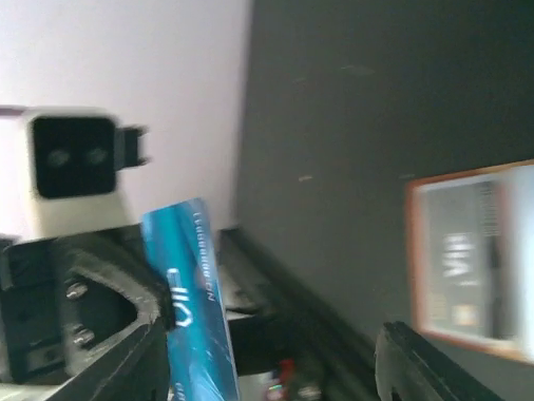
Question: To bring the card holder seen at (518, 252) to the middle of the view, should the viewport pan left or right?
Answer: Right.

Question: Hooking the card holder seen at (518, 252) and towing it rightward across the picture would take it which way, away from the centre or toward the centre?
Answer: Away from the centre.

